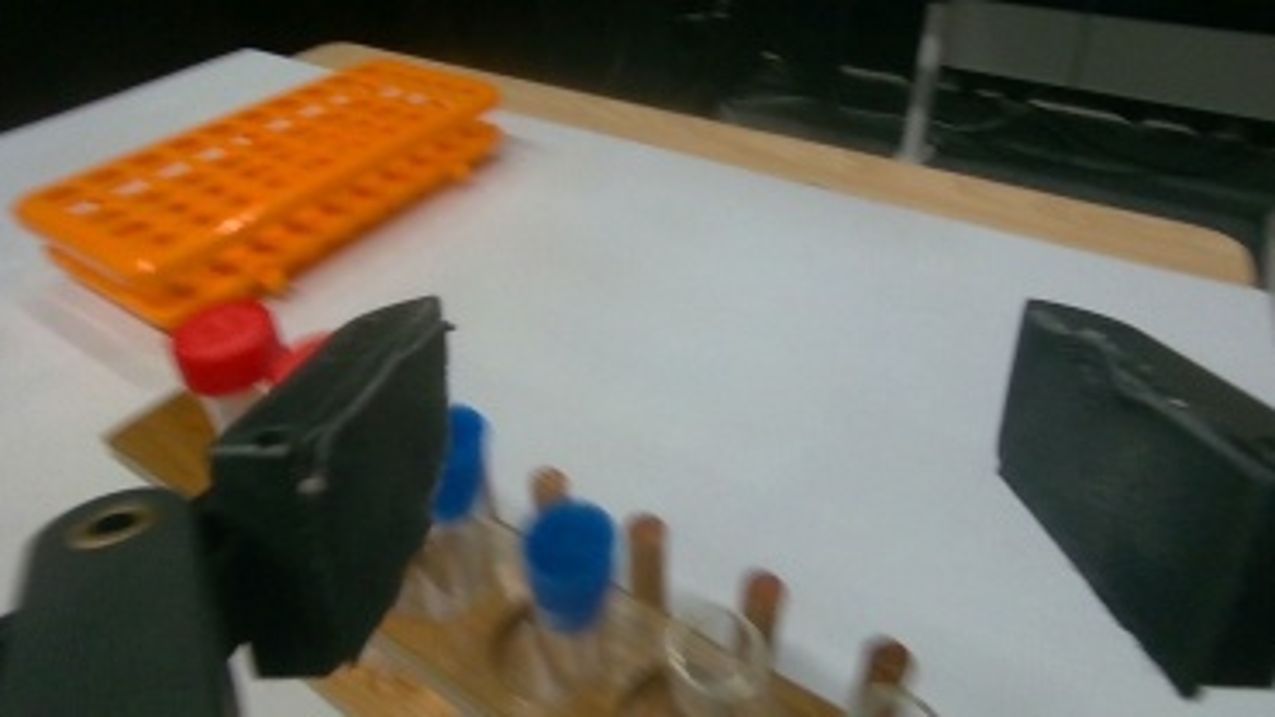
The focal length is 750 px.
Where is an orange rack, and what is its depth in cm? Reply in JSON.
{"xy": [180, 225], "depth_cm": 36.1}
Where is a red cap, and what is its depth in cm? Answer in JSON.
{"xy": [229, 346], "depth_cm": 15.2}
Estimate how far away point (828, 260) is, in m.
0.398
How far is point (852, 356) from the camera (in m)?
0.338
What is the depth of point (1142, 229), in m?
0.452
